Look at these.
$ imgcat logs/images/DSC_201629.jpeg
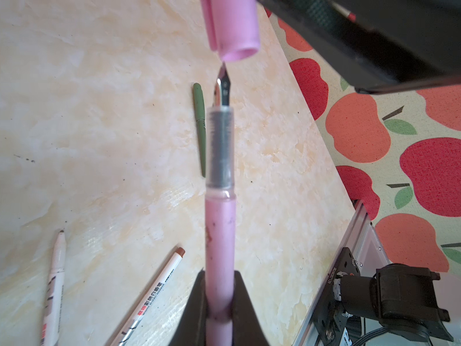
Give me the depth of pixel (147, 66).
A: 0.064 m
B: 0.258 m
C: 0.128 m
B: 0.258 m
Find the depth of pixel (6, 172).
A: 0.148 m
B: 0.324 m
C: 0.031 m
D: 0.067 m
A: 0.148 m
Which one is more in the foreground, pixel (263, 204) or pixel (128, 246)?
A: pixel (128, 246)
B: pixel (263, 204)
A: pixel (128, 246)
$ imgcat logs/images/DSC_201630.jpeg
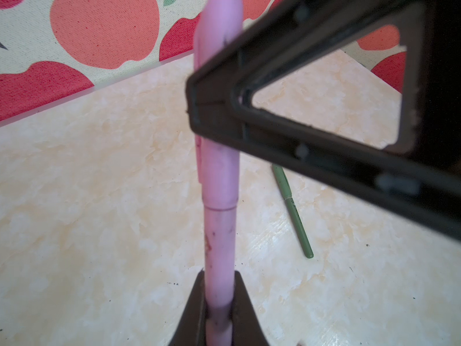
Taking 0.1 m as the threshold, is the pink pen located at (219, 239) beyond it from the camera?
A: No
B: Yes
A: No
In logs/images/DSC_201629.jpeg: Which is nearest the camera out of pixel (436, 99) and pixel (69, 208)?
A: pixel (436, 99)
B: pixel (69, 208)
B: pixel (69, 208)
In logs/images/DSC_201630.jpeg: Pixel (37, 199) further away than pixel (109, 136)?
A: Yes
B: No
B: No
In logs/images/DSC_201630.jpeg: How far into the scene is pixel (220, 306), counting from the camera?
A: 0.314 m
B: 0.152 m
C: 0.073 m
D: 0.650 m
C: 0.073 m
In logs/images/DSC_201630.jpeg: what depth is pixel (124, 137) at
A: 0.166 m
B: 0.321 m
B: 0.321 m
